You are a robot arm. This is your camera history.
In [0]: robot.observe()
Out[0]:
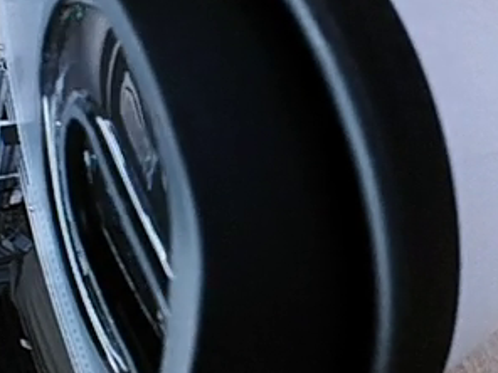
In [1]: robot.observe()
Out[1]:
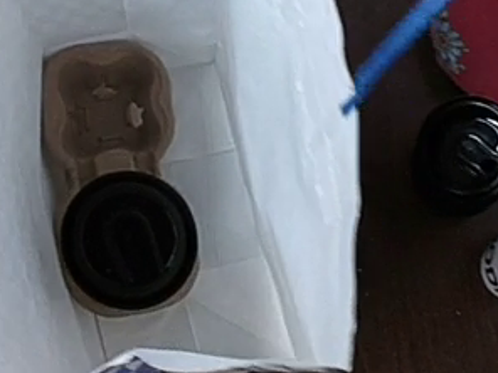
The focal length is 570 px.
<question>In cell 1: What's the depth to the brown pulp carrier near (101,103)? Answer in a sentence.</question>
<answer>Seen from the camera, the brown pulp carrier near (101,103) lies at a depth of 0.464 metres.</answer>
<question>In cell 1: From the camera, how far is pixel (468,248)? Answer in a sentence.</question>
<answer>The distance between the lens and pixel (468,248) is 0.493 metres.</answer>
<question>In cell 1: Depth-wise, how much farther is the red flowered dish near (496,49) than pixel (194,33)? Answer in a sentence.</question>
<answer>The distance from the camera to the red flowered dish near (496,49) minus the distance to pixel (194,33) comes out to 0.086 metres.</answer>
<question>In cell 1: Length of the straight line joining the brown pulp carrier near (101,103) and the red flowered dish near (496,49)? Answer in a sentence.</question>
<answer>The Euclidean distance from the brown pulp carrier near (101,103) to the red flowered dish near (496,49) measures 0.399 metres.</answer>
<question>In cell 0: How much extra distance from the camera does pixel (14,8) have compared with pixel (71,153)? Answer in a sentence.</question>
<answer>From the viewpoint, pixel (14,8) is farther than pixel (71,153) by approximately 0.594 metres.</answer>
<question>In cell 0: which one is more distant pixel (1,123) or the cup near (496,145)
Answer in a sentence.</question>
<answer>Comparing how far pixel (1,123) and the cup near (496,145) are from the camera, the farther is pixel (1,123).</answer>
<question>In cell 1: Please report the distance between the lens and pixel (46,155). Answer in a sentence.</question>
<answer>From the lens, pixel (46,155) is about 0.435 metres away.</answer>
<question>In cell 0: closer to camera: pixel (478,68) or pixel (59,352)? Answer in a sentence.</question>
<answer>The nearer to the camera, of pixel (478,68) and pixel (59,352), is pixel (478,68).</answer>
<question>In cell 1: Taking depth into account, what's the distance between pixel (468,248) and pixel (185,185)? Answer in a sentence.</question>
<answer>The estimated distance from pixel (185,185) to pixel (468,248) is 0.258 metres.</answer>
